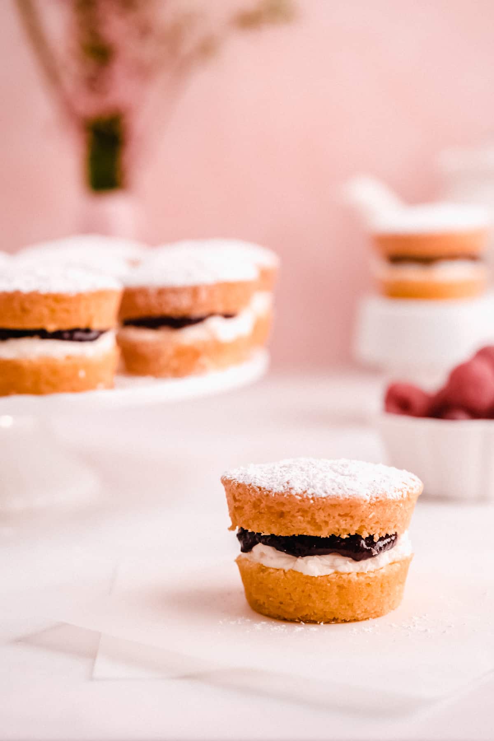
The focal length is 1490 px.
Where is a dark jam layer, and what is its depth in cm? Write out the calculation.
Location: (318, 544)
Endpoints: (238, 539), (391, 547)
Size in the image = sqrt((391 - 238)**2 + (547 - 539)**2) = 153 px
Real size ~ 5.4 cm
Depth = focal length * real size / size in the image = 1490 * 5.4 / 153 = 52.6 cm
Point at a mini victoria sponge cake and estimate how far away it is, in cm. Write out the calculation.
Location: (322, 537)
Endpoints: (232, 523), (411, 550)
Size in the image = sqrt((411 - 232)**2 + (550 - 523)**2) = 181 px
Real size ~ 6.4 cm
Depth = focal length * real size / size in the image = 1490 * 6.4 / 181 = 52.7 cm
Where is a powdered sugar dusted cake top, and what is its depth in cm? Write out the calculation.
Location: (327, 478)
Endpoints: (224, 474), (420, 483)
Size in the image = sqrt((420 - 224)**2 + (483 - 474)**2) = 196 px
Real size ~ 7.1 cm
Depth = focal length * real size / size in the image = 1490 * 7.1 / 196 = 54.0 cm
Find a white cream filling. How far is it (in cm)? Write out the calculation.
Location: (327, 559)
Endpoints: (243, 556), (410, 555)
Size in the image = sqrt((410 - 243)**2 + (556 - 555)**2) = 167 px
Real size ~ 6.0 cm
Depth = focal length * real size / size in the image = 1490 * 6.0 / 167 = 53.5 cm
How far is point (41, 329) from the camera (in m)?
0.673
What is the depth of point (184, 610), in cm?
53.7
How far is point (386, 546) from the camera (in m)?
0.537
